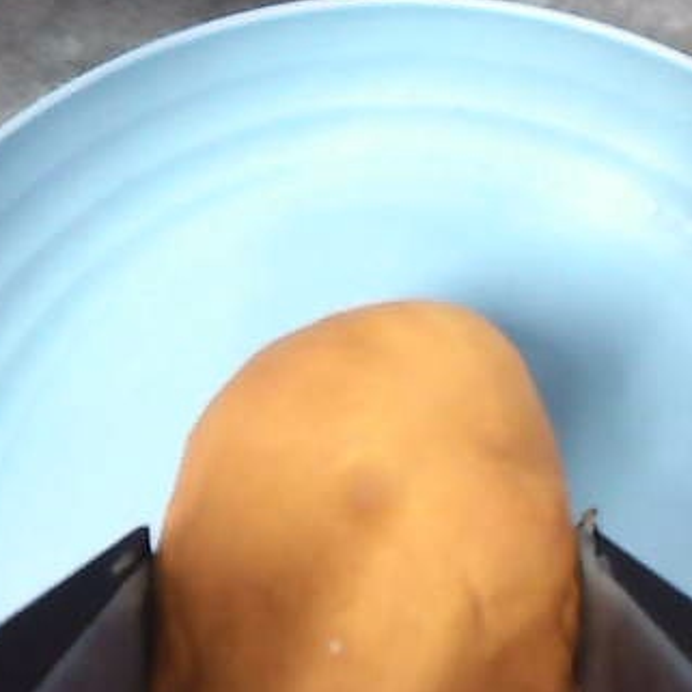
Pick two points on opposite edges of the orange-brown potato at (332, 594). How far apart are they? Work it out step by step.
Physical size ≈ 4.9 cm
Opposite edges: (158, 594), (576, 594)
Size in the image = 576 − 158 = 418 px
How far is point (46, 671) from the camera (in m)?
0.091
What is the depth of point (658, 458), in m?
0.167
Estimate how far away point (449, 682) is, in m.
0.097
